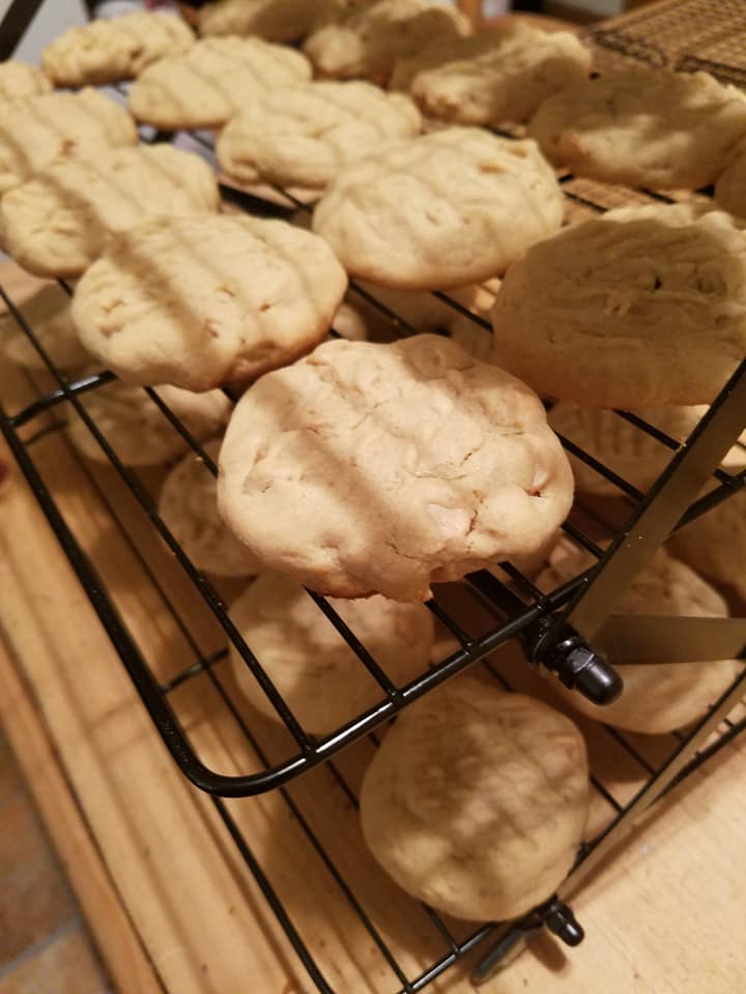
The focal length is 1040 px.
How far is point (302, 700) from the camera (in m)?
0.27
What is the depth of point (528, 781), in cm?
25.1
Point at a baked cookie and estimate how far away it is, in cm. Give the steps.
Pixel: (389, 468)
Endpoints: (221, 474), (566, 465)
Size in pixels = √((566 − 221)² + (474 − 465)²) = 345 px
Actual size ≈ 6.8 cm
Distance = focal length × actual size / size in pixels = 1040 × 6.8 / 345 = 20.5 cm
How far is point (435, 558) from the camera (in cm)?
19.1
